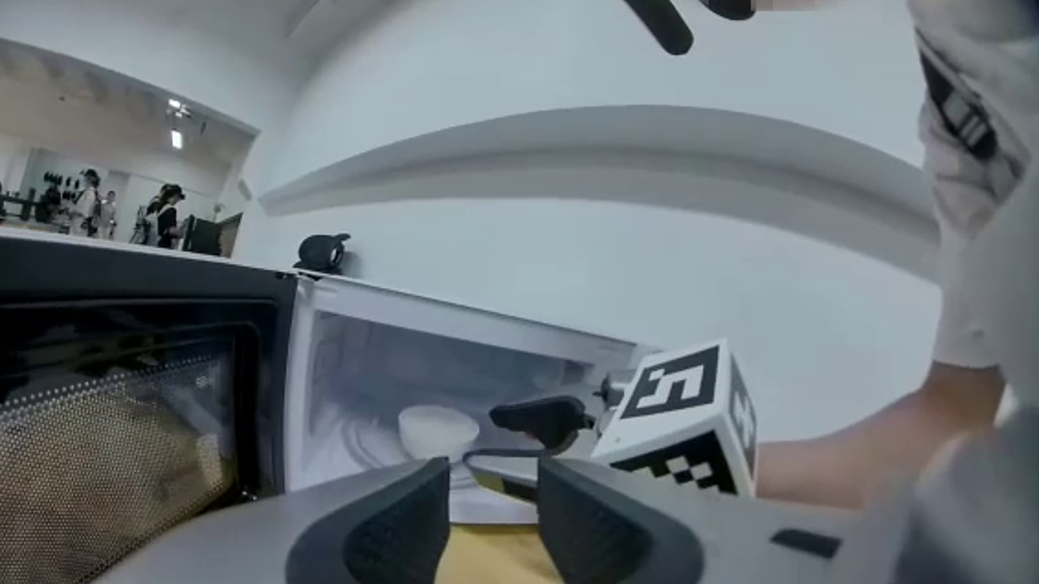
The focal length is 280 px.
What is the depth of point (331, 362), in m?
0.379
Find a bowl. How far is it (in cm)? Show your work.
Location: (432, 428)
Endpoints: (399, 429), (476, 437)
Apparent size = sqrt((476 - 399)^2 + (437 - 429)^2) = 77 px
True size ≈ 9.5 cm
Depth = focal length * true size / apparent size = 280 * 9.5 / 77 = 34.5 cm
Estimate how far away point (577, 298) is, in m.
0.683
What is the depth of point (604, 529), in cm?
6.4
